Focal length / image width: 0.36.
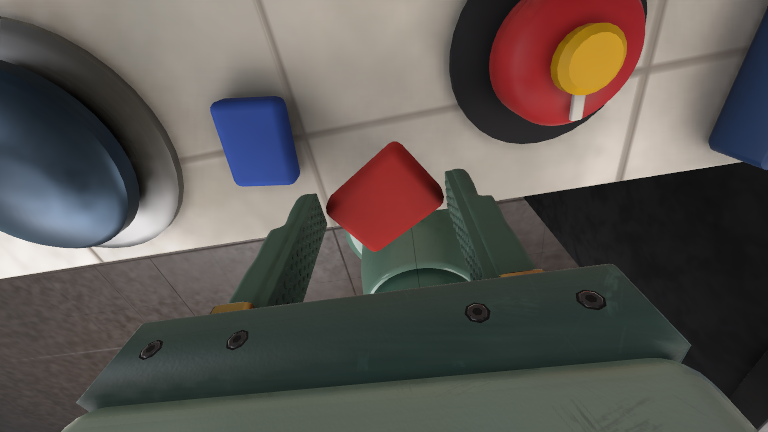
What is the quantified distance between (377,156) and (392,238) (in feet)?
0.15

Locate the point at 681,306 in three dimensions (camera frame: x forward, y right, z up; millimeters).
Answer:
(495, 497, -151)

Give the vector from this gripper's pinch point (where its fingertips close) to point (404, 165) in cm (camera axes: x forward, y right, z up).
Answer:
(-1.5, 1.0, 1.5)

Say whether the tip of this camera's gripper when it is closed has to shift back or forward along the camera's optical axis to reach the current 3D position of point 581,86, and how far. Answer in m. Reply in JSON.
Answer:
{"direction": "back", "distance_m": 0.031}

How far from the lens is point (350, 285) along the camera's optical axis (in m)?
1.47

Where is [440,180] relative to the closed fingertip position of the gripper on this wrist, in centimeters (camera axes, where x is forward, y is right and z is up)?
(5.0, 3.9, 1.5)

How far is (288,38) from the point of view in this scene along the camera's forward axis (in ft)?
0.52

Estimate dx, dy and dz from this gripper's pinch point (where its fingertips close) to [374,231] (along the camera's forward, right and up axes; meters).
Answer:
(0.004, -0.004, -0.017)

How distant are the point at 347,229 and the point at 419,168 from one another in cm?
4.9

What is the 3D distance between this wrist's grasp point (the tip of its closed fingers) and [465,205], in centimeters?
5.0

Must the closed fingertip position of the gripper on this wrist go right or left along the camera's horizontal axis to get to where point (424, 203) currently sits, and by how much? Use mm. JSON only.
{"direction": "right", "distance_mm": 21}

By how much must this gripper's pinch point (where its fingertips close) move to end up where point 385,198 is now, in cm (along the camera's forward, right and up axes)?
(-0.6, 0.1, 0.0)

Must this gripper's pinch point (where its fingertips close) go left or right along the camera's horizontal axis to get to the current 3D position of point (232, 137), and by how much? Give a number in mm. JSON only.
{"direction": "left", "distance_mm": 86}

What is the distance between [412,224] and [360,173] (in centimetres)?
3.8

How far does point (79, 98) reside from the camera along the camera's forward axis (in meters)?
0.17

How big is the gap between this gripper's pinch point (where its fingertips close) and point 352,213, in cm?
1.7

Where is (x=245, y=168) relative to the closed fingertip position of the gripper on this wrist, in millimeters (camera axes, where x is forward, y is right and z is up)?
(28, -83, 20)

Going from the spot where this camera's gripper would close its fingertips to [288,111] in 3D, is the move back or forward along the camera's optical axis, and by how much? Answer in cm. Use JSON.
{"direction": "forward", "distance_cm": 2.7}

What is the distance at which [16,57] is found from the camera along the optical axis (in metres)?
0.16

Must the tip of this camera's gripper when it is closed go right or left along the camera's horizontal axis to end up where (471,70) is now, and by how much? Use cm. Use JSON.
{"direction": "right", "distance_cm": 4.6}
